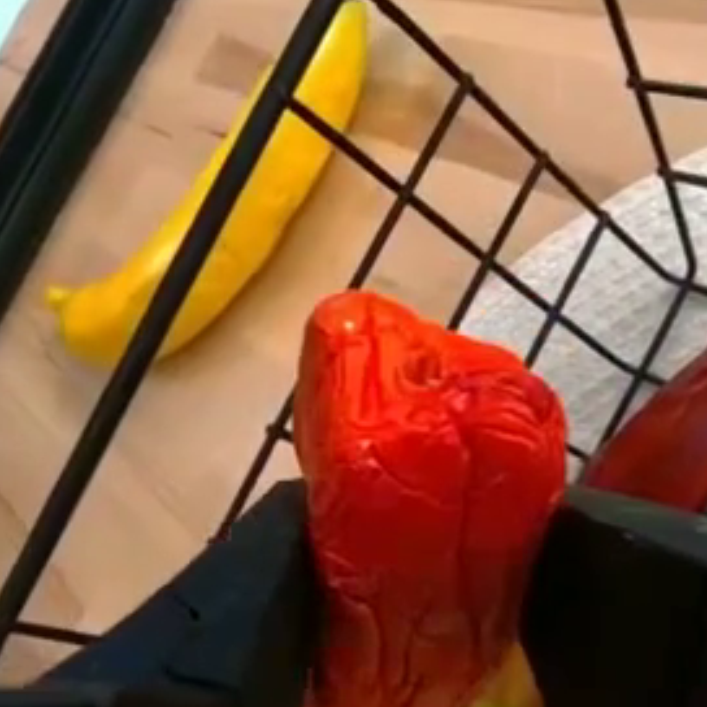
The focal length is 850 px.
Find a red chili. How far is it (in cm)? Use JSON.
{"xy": [427, 432], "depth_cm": 8.3}
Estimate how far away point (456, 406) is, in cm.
8.5
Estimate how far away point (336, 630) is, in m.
0.09
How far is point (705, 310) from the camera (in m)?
0.21
